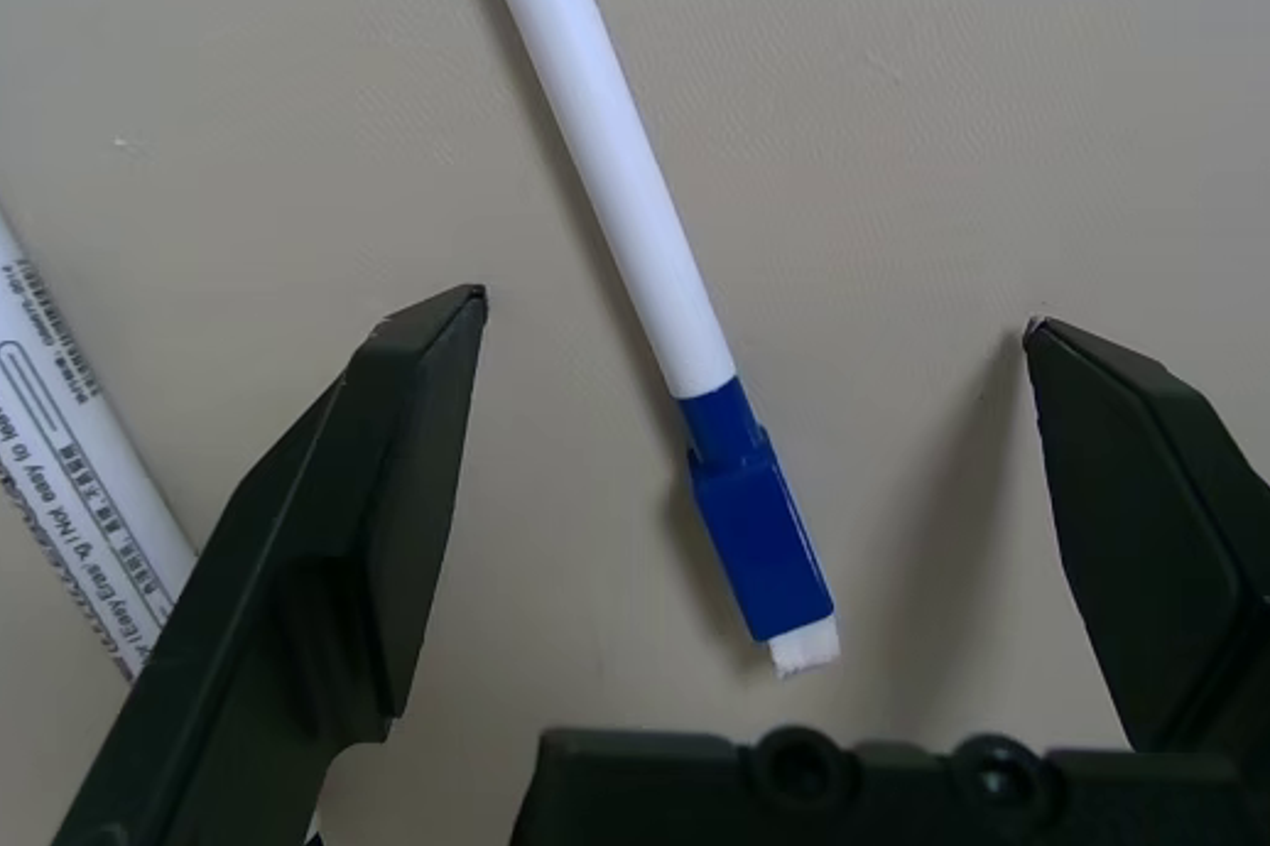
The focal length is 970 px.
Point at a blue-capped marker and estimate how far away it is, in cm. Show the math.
Pixel: (633, 224)
Opposite edges: (611, 247), (679, 220)
Size in the image = sqrt((679 - 611)**2 + (247 - 220)**2) = 73 px
Actual size ~ 1.0 cm
Distance from the camera = focal length * actual size / size in the image = 970 * 1.0 / 73 = 13.3 cm
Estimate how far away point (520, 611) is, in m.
0.16
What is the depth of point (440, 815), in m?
0.16
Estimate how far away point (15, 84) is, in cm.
13.5
